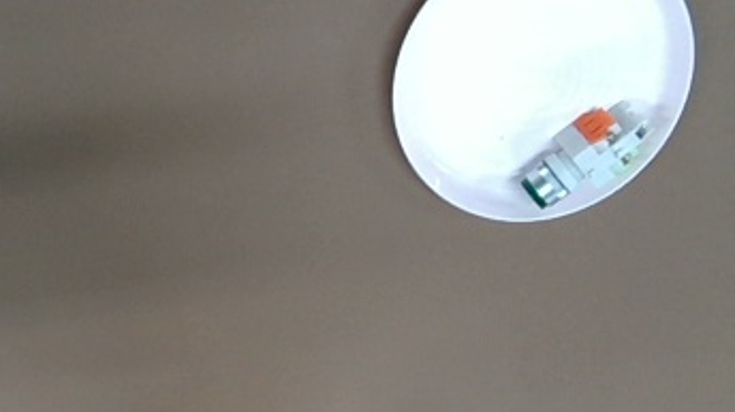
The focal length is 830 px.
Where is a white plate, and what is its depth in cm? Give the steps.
Position in the image: (558, 22)
Edges: (396, 75), (691, 75)
Size in the image = 691 - 396 = 295 px
Real size ≈ 18.4 cm
Distance from the camera = focal length * real size / size in the image = 830 * 18.4 / 295 = 51.8 cm
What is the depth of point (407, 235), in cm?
57.2
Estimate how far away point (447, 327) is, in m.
0.610
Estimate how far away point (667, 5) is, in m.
0.492
